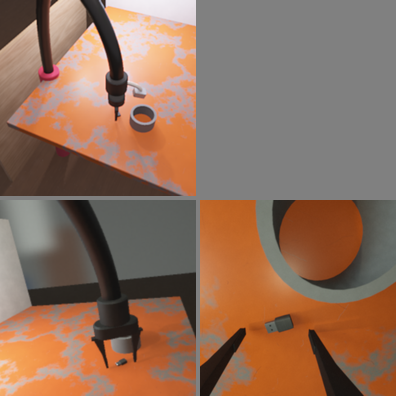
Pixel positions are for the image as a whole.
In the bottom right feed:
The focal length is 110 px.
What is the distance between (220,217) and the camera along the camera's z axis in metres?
0.09

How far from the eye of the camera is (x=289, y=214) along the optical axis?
0.10 meters

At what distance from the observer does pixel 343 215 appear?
0.10 metres

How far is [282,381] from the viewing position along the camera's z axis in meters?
0.15

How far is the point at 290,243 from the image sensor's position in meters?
0.10

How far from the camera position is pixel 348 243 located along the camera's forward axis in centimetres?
10.8

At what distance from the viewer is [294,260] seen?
107mm

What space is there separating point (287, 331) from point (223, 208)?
0.14m

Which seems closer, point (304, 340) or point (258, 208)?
point (258, 208)

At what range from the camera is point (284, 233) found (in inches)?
3.92

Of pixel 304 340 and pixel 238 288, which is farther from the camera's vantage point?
pixel 304 340

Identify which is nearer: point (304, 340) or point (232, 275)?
point (232, 275)

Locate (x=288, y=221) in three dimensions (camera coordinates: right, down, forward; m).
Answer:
(-0.009, -0.068, 0.097)

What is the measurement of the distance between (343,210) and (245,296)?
0.12 metres

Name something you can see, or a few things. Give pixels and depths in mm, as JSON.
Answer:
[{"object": "USB stick", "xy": [279, 324], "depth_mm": 114}]

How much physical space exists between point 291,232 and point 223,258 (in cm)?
7.0

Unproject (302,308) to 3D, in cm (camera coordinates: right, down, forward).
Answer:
(0.4, 1.2, 12.1)

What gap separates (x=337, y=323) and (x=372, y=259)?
0.234ft
